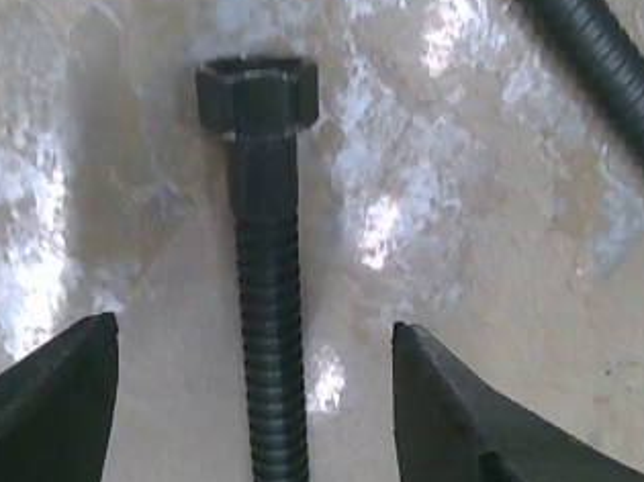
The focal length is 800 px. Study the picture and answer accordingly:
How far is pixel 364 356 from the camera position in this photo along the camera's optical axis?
19.4 centimetres

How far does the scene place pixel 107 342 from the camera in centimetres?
13.7

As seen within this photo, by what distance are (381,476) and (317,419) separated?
0.024 metres

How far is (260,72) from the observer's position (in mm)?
146

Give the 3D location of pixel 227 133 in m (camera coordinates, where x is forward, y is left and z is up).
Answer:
(0.150, 0.018, 0.020)

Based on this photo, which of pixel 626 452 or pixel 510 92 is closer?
pixel 510 92

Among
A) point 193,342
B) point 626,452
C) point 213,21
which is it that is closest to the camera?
point 213,21

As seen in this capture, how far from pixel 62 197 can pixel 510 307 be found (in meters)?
0.107

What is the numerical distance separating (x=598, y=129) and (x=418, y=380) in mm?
93

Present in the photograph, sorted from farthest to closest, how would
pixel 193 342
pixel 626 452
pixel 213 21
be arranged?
1. pixel 626 452
2. pixel 193 342
3. pixel 213 21

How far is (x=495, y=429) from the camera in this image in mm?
94

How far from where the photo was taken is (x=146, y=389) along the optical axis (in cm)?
18.9

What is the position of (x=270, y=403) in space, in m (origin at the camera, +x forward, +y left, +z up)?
(0.182, 0.012, -0.037)

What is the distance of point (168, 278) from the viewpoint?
18.0 cm

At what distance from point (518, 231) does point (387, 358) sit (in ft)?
0.142

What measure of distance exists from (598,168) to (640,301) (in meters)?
0.038

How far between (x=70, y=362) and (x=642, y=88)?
0.127 meters

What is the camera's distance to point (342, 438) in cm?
20.1

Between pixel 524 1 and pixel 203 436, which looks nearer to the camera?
pixel 524 1

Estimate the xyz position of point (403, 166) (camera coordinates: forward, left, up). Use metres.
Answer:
(0.179, -0.018, 0.017)

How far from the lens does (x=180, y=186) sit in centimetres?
17.3

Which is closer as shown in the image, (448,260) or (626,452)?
(448,260)

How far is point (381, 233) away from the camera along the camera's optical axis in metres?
0.184
